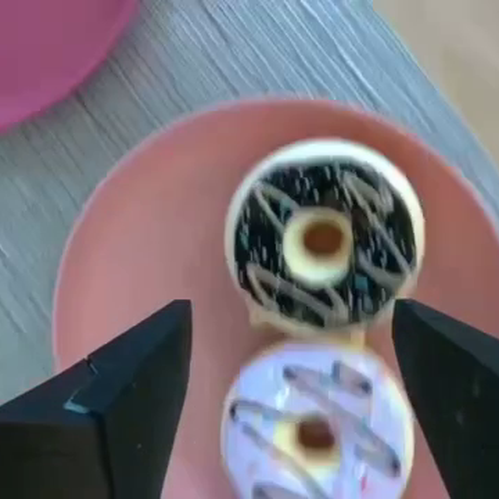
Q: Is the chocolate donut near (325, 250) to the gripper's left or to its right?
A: Right
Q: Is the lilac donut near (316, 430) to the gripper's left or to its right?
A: Right
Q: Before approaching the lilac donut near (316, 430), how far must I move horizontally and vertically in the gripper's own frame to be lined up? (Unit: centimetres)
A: 1.2 centimetres right / 7.5 centimetres down
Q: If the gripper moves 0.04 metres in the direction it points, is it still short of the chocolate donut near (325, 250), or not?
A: Yes
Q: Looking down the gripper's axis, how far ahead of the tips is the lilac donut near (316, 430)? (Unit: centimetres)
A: 4.8 centimetres
